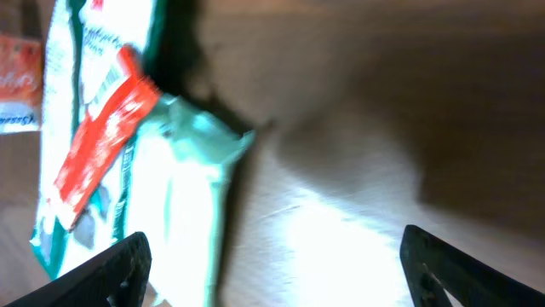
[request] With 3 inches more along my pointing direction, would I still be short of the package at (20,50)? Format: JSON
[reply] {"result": true}
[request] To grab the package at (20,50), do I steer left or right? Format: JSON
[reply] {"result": "left"}
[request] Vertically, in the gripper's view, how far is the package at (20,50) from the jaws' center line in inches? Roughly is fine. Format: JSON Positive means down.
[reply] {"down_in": -2}
